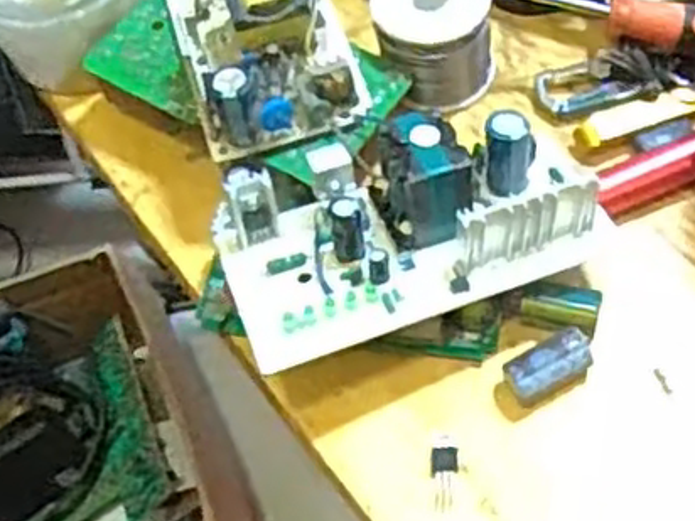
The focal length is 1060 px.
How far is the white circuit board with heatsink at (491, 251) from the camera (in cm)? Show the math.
Opposite edges: (229, 290), (590, 170)
Physical size: about 14.7 cm
Size in the image = sqrt((590 - 229)^2 + (290 - 170)^2) = 380 px
Depth = focal length * physical size / size in the image = 1060 * 14.7 / 380 = 41.0 cm
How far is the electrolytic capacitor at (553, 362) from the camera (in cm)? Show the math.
Opposite edges: (508, 388), (591, 340)
Physical size: about 3.7 cm
Size in the image = sqrt((591 - 508)^2 + (388 - 340)^2) = 96 px
Depth = focal length * physical size / size in the image = 1060 * 3.7 / 96 = 40.9 cm
